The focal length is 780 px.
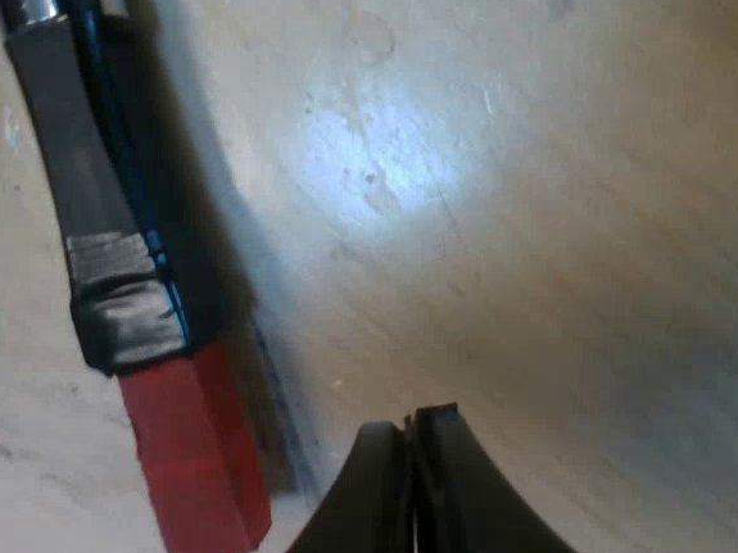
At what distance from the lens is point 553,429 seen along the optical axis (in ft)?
0.606

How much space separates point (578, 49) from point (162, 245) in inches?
3.79

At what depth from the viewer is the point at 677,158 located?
16.7 centimetres

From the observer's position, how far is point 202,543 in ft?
0.573

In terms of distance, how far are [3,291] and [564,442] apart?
142 millimetres

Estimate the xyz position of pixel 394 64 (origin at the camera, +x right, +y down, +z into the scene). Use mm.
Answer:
(6, -46, 172)

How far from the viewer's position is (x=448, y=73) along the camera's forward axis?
0.171m

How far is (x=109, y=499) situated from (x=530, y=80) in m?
0.149

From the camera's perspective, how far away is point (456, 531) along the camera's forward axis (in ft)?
0.264

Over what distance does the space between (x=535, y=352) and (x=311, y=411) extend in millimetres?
57

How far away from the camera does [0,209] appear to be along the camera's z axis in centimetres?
19.4

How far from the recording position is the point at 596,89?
6.57 inches

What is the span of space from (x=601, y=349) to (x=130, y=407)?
10.6 centimetres

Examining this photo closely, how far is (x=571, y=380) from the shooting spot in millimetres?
182

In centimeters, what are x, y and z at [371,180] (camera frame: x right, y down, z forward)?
(0.1, -2.2, 17.9)

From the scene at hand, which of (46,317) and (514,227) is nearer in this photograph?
(514,227)

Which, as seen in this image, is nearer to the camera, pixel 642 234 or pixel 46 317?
pixel 642 234

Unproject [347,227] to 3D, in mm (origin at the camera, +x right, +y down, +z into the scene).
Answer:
(-5, -11, 182)

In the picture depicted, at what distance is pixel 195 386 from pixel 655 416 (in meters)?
0.104

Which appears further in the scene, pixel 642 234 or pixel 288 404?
pixel 288 404

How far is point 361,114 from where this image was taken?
0.176 m
